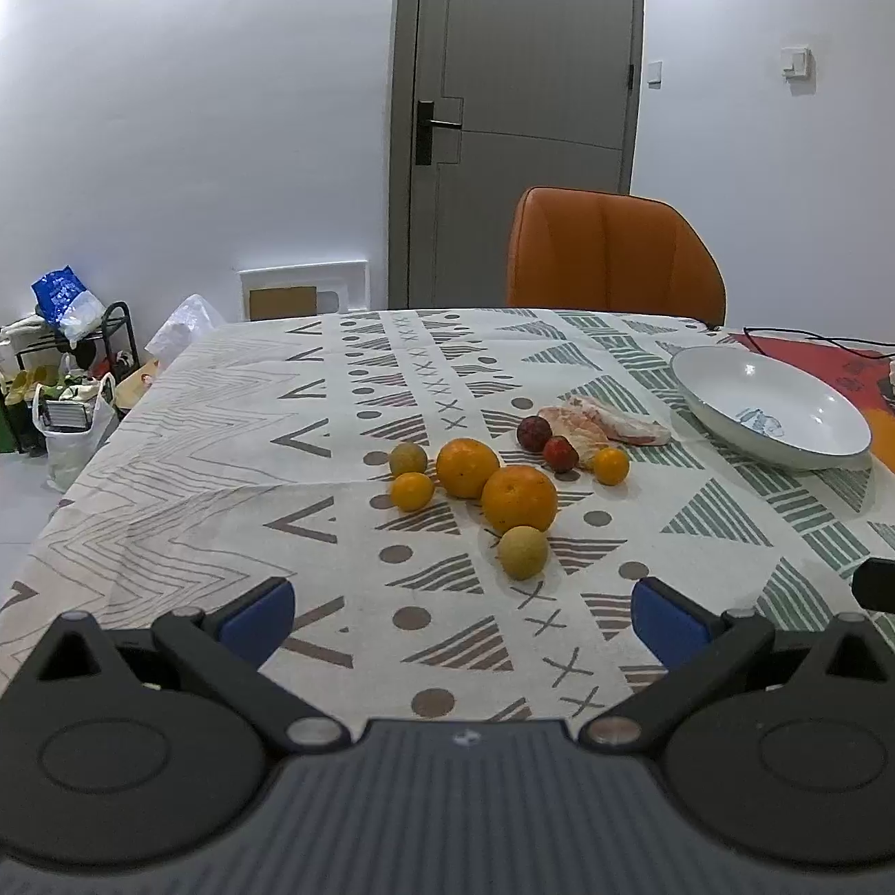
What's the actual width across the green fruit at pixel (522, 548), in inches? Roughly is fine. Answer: Close to 1 inch.
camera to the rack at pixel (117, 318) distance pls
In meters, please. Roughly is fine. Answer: About 1.53 meters from the camera.
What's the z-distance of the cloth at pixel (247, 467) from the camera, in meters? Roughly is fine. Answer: The cloth at pixel (247, 467) sits about 0.33 meters away.
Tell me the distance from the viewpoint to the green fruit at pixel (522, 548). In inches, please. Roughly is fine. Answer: It's about 10 inches away.
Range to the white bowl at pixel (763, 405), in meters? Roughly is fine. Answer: Approximately 0.46 meters.
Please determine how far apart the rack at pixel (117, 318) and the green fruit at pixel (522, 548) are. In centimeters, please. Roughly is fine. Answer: 192 centimeters
